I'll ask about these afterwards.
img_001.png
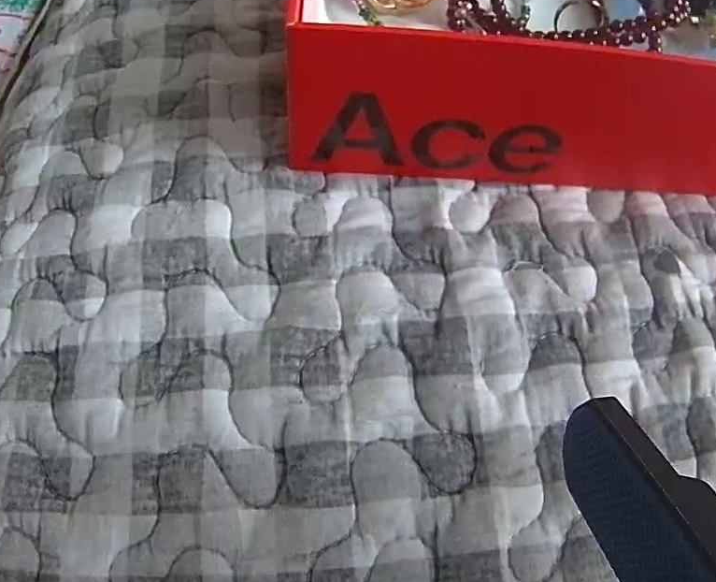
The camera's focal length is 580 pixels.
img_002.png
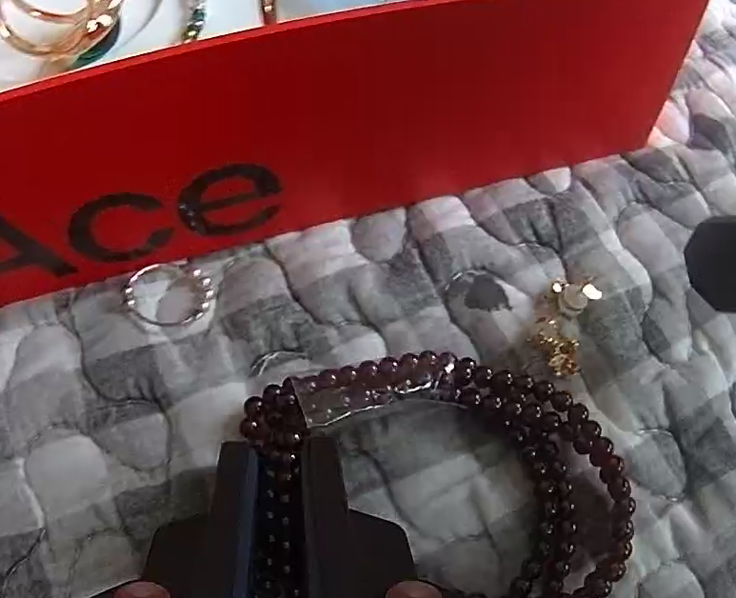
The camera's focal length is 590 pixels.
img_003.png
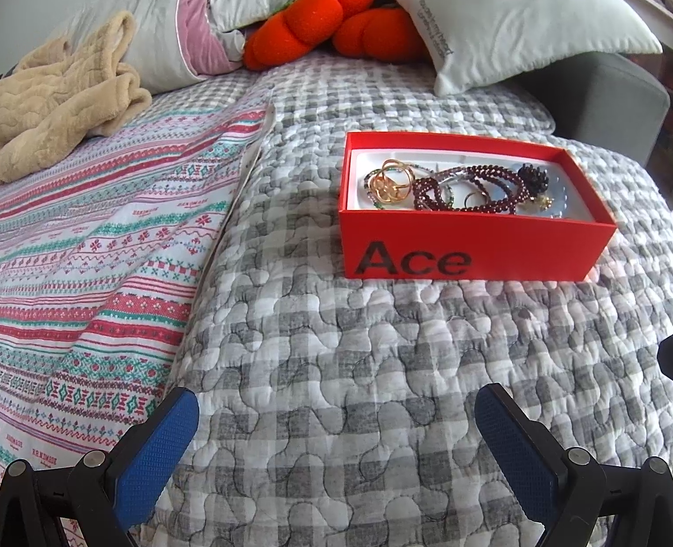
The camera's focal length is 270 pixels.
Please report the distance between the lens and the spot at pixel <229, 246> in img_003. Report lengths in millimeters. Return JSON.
{"estimate_mm": 259}
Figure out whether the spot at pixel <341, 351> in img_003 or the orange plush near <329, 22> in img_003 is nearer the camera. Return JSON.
{"estimate": "spot at pixel <341, 351> in img_003"}
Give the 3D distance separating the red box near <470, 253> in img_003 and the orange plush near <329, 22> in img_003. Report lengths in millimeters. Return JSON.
{"estimate_mm": 632}
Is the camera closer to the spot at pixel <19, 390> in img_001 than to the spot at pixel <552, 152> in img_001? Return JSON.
{"estimate": true}
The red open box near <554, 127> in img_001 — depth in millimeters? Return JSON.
{"estimate_mm": 186}
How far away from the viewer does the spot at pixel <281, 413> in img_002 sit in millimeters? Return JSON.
{"estimate_mm": 132}
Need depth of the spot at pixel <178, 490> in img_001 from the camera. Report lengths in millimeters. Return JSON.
{"estimate_mm": 156}
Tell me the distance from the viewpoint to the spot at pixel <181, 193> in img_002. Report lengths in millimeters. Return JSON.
{"estimate_mm": 132}
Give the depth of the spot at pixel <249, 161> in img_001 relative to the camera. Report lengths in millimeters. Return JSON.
{"estimate_mm": 206}
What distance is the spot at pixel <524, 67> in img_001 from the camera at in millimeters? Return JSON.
{"estimate_mm": 165}
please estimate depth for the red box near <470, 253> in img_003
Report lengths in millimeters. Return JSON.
{"estimate_mm": 185}
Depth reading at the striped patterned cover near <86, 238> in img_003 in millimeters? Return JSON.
{"estimate_mm": 355}
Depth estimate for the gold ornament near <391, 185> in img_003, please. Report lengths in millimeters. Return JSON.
{"estimate_mm": 208}
